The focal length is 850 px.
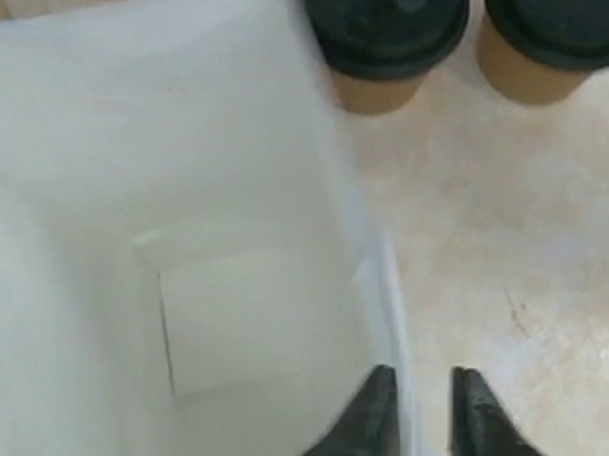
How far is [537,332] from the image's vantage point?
18.24 inches

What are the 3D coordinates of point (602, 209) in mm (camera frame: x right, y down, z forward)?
(177, -11, 484)

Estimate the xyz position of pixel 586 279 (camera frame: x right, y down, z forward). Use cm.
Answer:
(16.4, 3.0, 47.2)

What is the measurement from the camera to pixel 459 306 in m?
0.467

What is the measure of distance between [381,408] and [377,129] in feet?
1.272

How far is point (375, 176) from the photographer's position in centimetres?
48.7

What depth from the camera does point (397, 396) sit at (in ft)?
0.413

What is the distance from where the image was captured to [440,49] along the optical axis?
40.6cm

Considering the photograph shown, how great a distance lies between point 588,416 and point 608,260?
9.2 centimetres

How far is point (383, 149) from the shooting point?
49.2cm

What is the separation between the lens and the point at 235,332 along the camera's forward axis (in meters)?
0.417

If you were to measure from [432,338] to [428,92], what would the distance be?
147 mm

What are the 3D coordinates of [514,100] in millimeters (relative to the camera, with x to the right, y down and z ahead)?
(124, -75, 490)

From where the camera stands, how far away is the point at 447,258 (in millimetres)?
475

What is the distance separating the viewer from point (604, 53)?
1.338 feet
